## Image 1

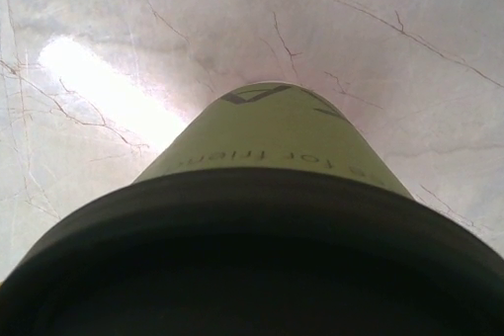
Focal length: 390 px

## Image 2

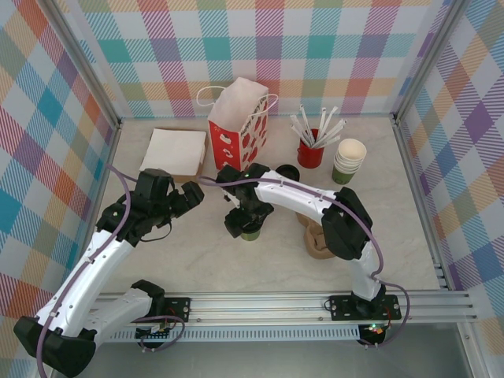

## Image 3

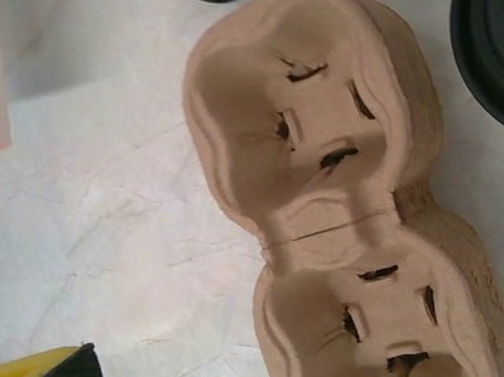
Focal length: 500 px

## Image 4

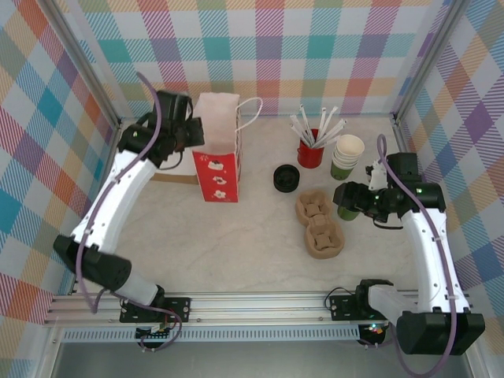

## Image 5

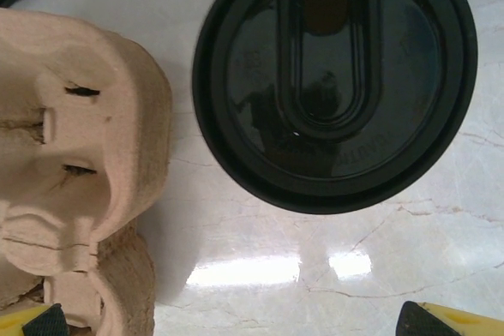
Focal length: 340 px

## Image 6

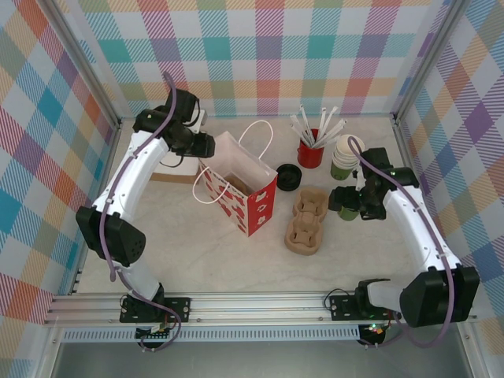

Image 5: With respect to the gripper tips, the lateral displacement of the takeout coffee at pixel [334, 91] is 0.031 m to the right.
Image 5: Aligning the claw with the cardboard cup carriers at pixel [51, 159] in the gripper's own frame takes 0.106 m to the left and 0.003 m up.
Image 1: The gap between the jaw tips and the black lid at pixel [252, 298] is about 0.045 m.
